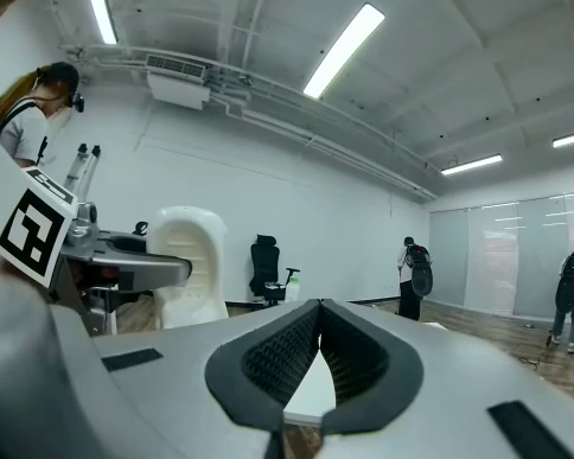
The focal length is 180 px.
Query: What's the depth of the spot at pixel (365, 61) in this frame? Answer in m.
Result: I'd estimate 1.743 m.
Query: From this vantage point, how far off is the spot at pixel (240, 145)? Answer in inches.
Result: Somewhere near 106.1 in.
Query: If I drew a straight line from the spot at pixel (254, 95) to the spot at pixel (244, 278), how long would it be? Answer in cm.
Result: Roughly 291.1 cm.
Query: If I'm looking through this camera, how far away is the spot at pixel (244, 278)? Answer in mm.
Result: The depth is 2719 mm.
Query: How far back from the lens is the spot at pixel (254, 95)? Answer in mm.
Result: The spot at pixel (254, 95) sits about 2512 mm away.
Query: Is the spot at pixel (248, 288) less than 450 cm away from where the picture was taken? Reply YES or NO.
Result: YES
